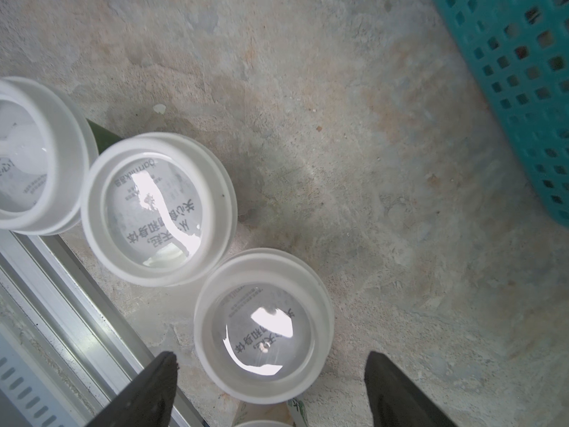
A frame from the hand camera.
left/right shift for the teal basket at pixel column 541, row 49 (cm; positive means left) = -11.9
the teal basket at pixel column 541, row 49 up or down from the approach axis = up
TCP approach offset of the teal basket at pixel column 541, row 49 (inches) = 2.6
